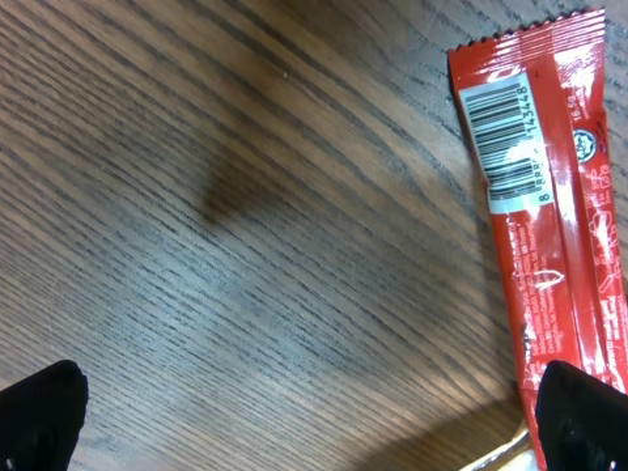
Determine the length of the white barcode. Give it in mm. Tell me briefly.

Roughly 33 millimetres.

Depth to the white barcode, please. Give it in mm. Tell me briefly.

That's 103 millimetres.

